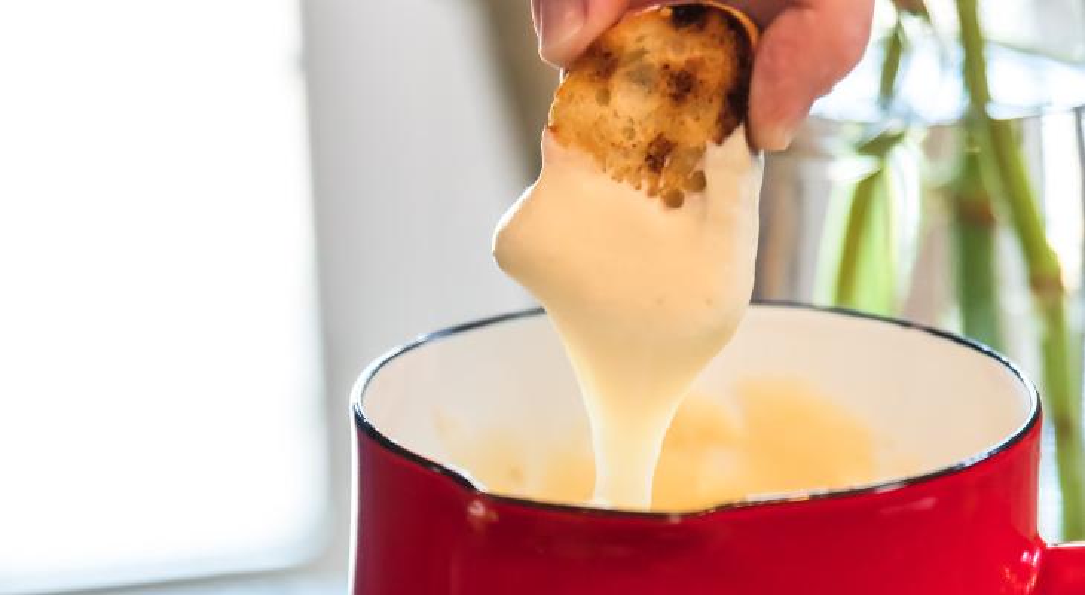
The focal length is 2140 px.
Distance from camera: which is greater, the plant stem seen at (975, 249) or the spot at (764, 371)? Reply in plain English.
The plant stem seen at (975, 249) sits farther back.
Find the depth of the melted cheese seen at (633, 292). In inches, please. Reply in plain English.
I'd say 17.1 inches.
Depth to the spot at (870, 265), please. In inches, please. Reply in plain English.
The spot at (870, 265) sits about 23.7 inches away.
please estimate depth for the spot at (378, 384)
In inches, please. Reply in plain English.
Approximately 18.0 inches.
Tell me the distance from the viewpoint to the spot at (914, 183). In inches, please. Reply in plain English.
Somewhere near 23.8 inches.
